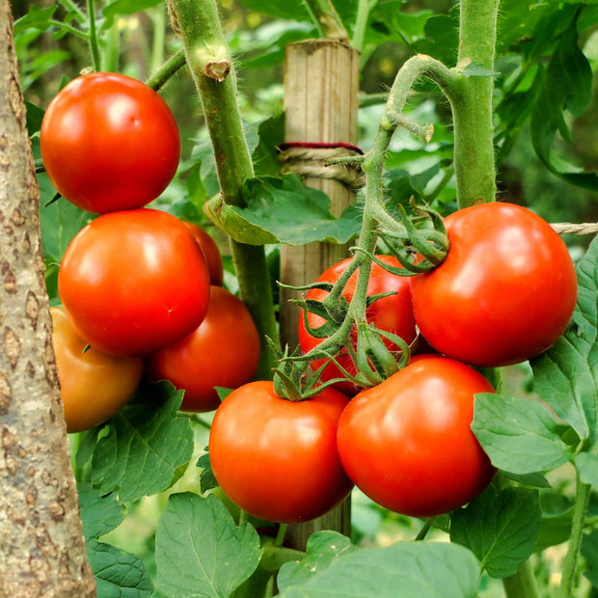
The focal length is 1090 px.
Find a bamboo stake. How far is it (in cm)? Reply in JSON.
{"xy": [315, 124], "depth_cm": 61.2}
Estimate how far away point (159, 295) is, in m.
0.501
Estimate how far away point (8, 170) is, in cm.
40.2
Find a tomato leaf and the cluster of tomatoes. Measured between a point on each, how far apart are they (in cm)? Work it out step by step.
Tomato leaf: at (575, 358), depth ≈ 47.2 cm
Cluster of tomatoes: at (418, 399), depth ≈ 43.9 cm
Difference in the image plane ≈ 7.3 cm
Depth difference = 47.2 - 43.9 = 3.3 cm
Distance = sqrt(difference in the image plane^2 + depth difference^2) = sqrt(7.3^2 + 3.3^2) = 8.0 cm
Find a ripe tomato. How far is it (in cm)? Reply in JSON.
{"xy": [496, 287], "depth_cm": 43.8}
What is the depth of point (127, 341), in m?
0.510
